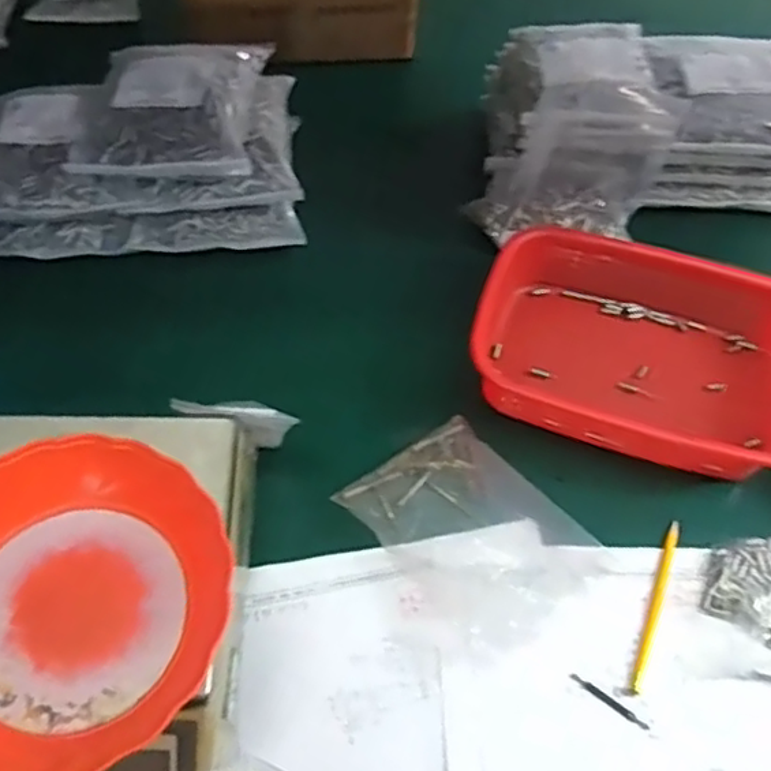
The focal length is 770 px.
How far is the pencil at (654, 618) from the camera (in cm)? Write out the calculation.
Edge pixels: (676, 521), (633, 695)
True span across the line of sight ~ 14.5 cm
Span in pixels = sqrt((676 - 633)**2 + (695 - 521)**2) = 179 px
Depth = focal length * true span / span in pixels = 770 * 14.5 / 179 = 62.4 cm
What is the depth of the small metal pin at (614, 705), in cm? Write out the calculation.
Edge pixels: (571, 674), (649, 729)
True span across the line of sight ~ 7.2 cm
Span in pixels = sqrt((649 - 571)**2 + (729 - 674)**2) = 95 px
Depth = focal length * true span / span in pixels = 770 * 7.2 / 95 = 58.4 cm
